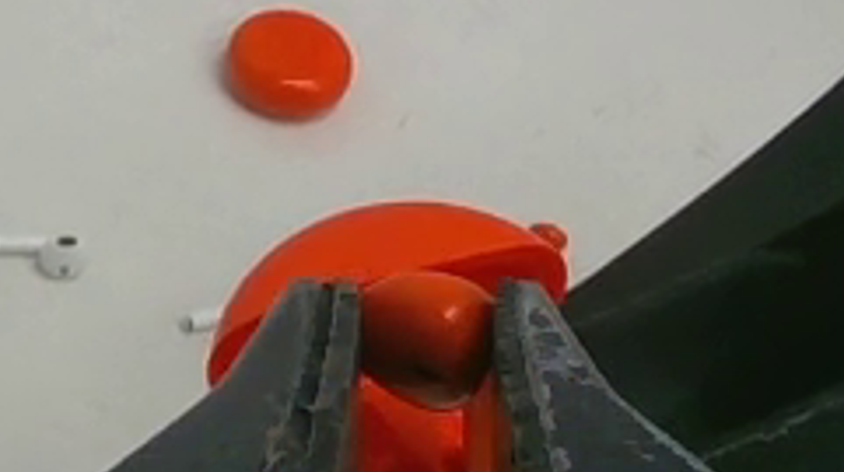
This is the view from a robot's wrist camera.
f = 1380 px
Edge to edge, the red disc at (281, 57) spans 0.047 m.
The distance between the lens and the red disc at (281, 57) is 0.525 m.
